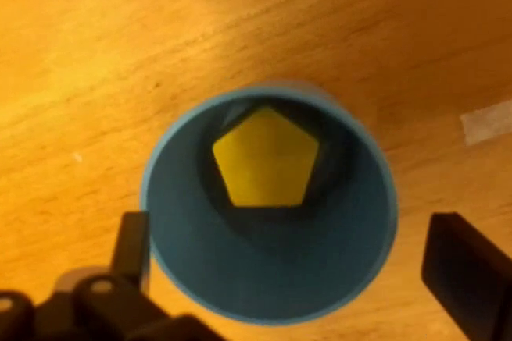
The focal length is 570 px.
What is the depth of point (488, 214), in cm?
24.0
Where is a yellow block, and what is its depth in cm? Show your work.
Pixel: (266, 158)
Edges: (266, 107), (266, 206)
Apparent size = 206 − 107 = 99 px
Actual size ≈ 4.1 cm
Depth = focal length × actual size ÷ apparent size = 570 × 4.1 ÷ 99 = 23.6 cm
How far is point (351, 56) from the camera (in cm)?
23.0
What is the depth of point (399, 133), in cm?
23.6
